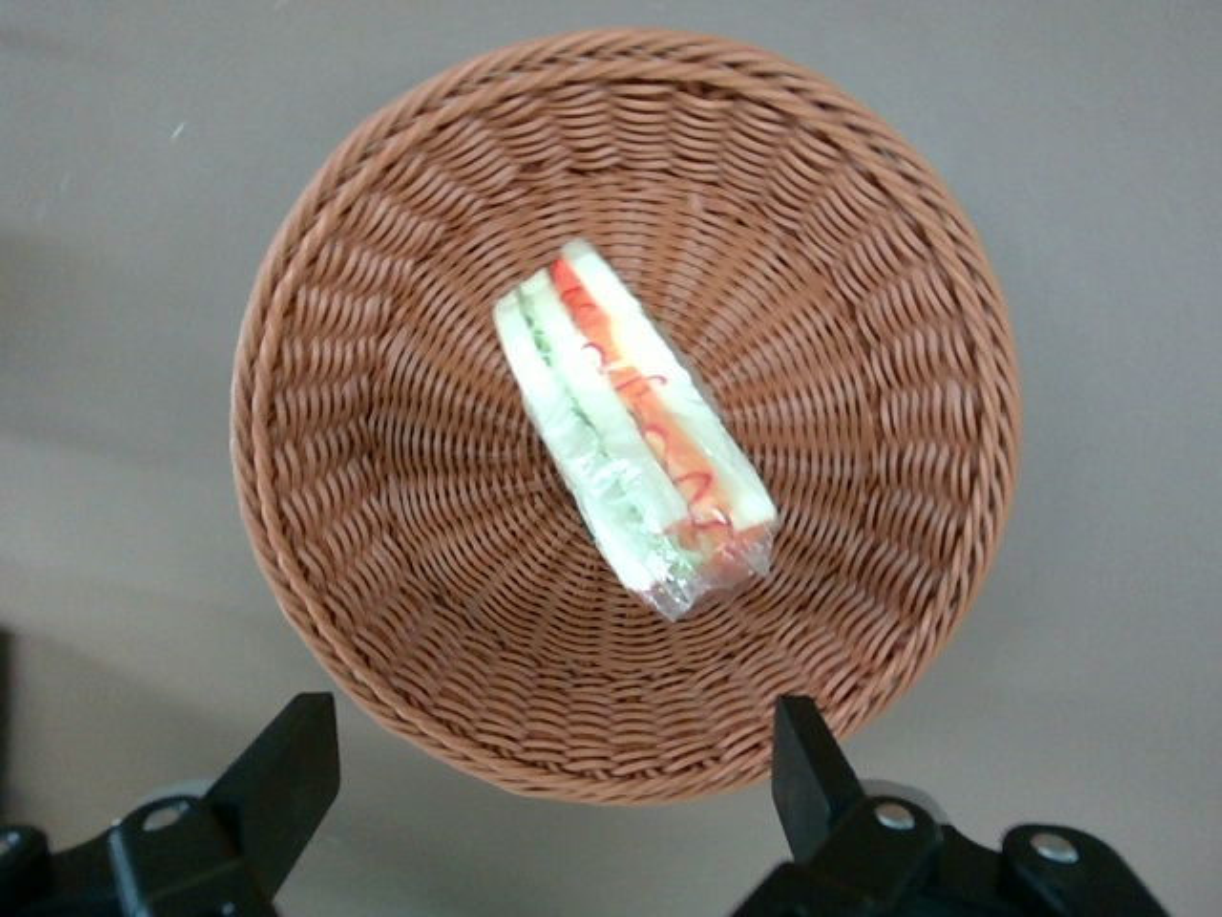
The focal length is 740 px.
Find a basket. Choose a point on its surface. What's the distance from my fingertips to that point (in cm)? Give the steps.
Where the fingertips would meet: at (561, 705), depth ≈ 16.3 cm
Basket: at (804, 258), depth ≈ 30.1 cm
Ahead = object depth - fingertip depth = 30.1 - 16.3 = 13.8 cm
Right of the fingertips ≈ 8.9 cm
Down from the fingertips ≈ -13.8 cm
Total distance = √(ahead² + right² + down²) = √(13.8² + 8.9² + (-13.8)²) = 21.4 cm
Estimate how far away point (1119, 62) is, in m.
0.291
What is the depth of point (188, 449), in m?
0.342
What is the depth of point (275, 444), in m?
0.284
